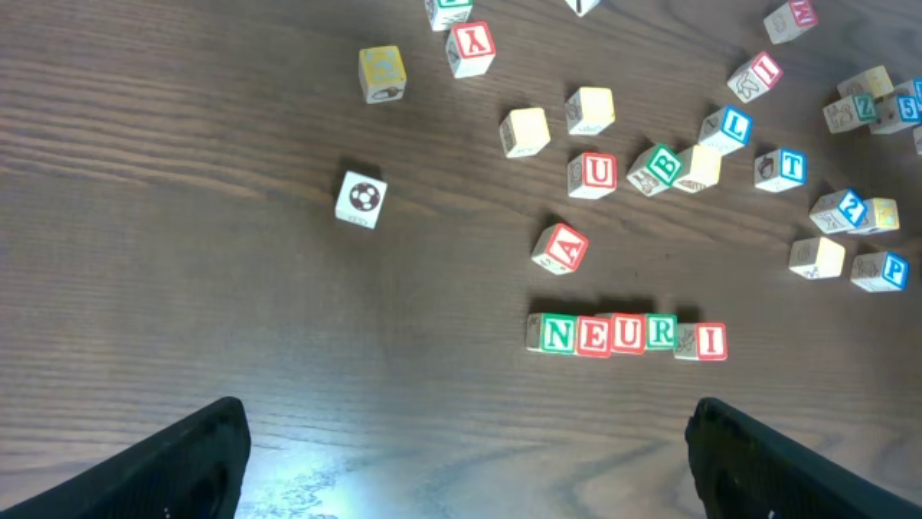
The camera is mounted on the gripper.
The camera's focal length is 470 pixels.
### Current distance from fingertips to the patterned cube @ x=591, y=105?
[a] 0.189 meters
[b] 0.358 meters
b

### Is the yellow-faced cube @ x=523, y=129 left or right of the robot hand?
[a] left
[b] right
b

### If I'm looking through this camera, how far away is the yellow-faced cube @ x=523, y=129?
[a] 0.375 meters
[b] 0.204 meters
a

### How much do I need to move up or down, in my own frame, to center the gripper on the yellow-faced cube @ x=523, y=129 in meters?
Up by 0.002 meters.

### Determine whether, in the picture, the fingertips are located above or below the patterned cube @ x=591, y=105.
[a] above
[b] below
b

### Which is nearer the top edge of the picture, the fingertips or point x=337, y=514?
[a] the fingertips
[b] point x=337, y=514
a

